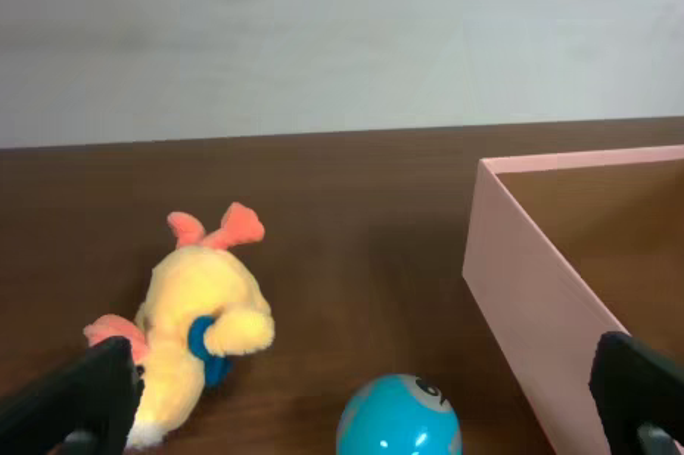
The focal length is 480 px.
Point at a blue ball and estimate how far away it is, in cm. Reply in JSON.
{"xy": [400, 418], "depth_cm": 20.7}
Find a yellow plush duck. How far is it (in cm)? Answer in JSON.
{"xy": [202, 317], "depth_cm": 26.7}
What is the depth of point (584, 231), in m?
0.37
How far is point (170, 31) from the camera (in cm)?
54.5
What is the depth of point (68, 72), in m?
0.55
